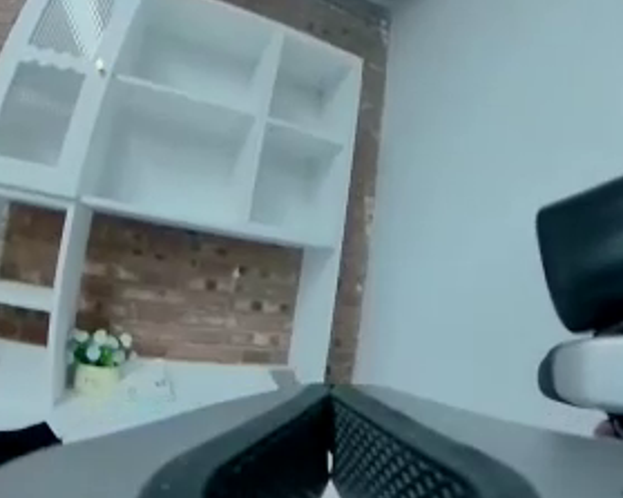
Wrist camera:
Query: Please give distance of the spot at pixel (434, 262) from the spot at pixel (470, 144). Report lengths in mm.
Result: 417
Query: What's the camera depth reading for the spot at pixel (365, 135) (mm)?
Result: 1434
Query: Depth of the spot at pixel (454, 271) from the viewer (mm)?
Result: 1013
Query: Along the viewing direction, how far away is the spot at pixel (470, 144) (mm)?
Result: 1011
